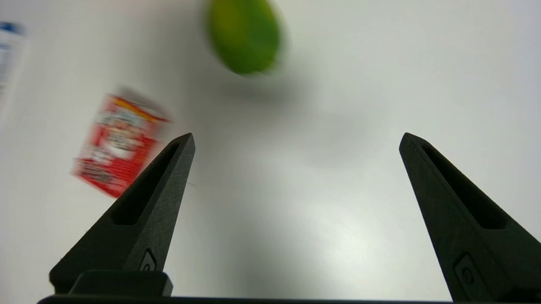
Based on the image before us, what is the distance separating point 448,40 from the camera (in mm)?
284

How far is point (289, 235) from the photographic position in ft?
0.955

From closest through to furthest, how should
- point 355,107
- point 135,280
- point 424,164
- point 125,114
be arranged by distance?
point 135,280 → point 424,164 → point 125,114 → point 355,107

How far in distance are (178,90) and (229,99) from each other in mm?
54

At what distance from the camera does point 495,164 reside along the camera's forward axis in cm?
28.6

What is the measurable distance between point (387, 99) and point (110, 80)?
0.292 m

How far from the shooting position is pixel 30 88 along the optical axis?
291 mm

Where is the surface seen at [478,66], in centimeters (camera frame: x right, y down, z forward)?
(21.4, -9.3, 28.4)

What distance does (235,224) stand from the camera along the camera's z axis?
29.2 cm

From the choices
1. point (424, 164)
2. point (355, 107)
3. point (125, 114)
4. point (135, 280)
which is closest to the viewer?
point (135, 280)

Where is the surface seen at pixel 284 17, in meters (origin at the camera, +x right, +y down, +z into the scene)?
(0.013, -0.145, 0.286)

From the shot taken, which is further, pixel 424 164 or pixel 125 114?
pixel 125 114

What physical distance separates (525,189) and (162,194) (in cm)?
36.0

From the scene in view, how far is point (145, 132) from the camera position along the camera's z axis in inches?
9.89

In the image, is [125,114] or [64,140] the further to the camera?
[64,140]

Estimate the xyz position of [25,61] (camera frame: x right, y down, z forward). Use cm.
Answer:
(-26.3, -10.0, 29.1)

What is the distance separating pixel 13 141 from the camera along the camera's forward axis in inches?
11.48

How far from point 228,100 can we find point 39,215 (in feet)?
0.781

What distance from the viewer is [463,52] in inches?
11.17

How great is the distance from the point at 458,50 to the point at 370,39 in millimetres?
93

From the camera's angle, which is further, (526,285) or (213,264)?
(213,264)

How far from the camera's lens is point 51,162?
0.957 feet

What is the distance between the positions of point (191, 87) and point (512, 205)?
14.17 inches
